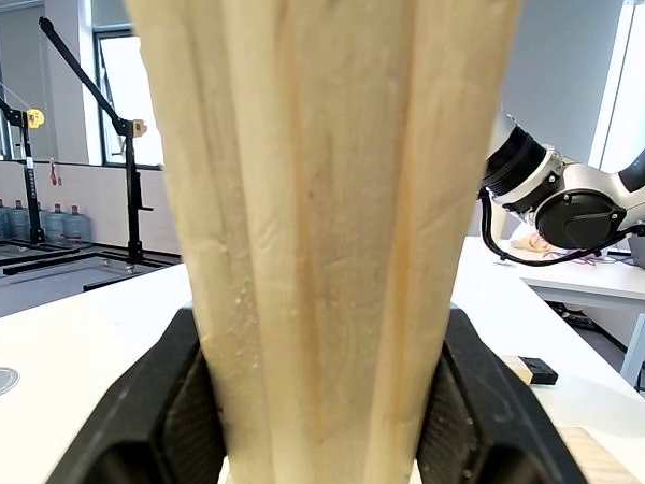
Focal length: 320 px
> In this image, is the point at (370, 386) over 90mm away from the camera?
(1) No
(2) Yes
1
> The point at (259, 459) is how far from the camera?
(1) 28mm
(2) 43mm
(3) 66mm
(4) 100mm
3
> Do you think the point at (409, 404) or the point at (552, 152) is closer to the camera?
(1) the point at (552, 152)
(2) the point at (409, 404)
2
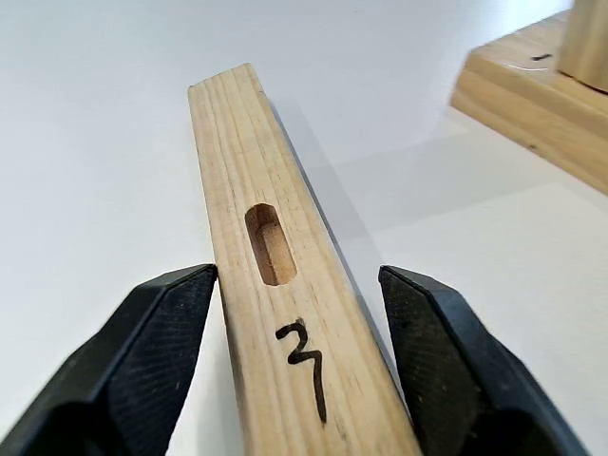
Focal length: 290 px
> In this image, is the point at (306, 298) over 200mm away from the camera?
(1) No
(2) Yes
1
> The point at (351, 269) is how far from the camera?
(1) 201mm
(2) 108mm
2
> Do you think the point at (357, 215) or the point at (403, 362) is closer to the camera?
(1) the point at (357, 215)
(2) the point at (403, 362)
2
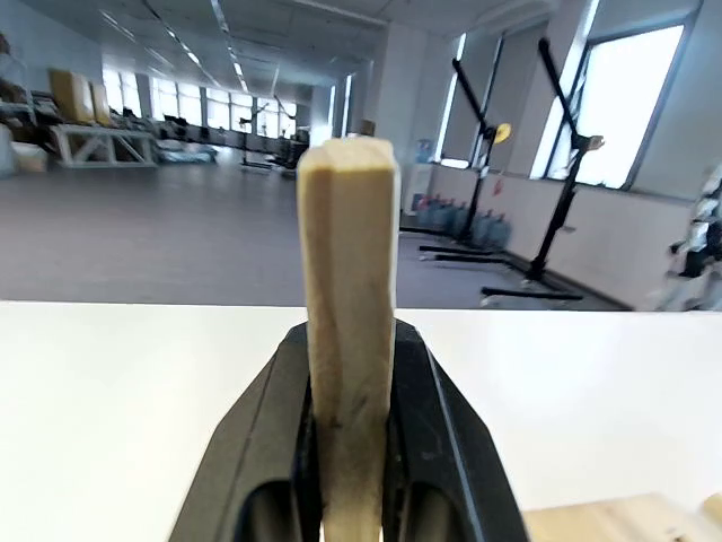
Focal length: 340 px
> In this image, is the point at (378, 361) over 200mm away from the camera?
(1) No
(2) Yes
1
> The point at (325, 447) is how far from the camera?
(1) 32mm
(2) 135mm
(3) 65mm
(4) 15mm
3
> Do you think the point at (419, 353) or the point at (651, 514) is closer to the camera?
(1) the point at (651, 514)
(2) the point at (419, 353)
2
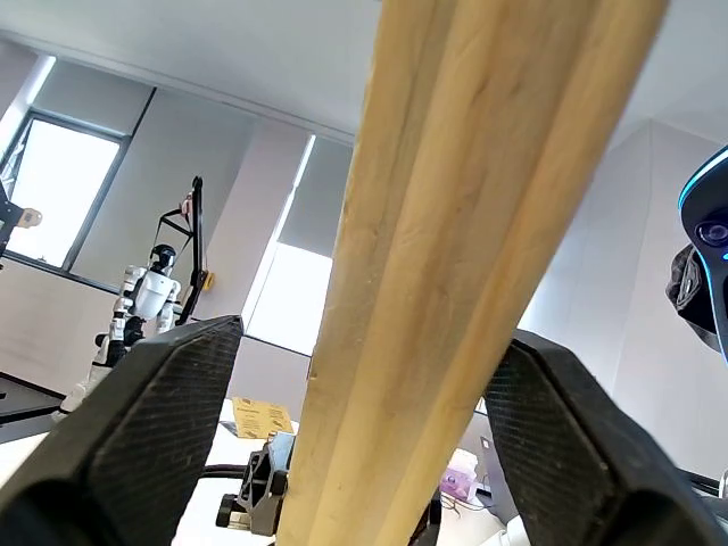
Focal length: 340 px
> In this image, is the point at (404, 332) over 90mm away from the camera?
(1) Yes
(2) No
2
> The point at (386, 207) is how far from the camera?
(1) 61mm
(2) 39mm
1
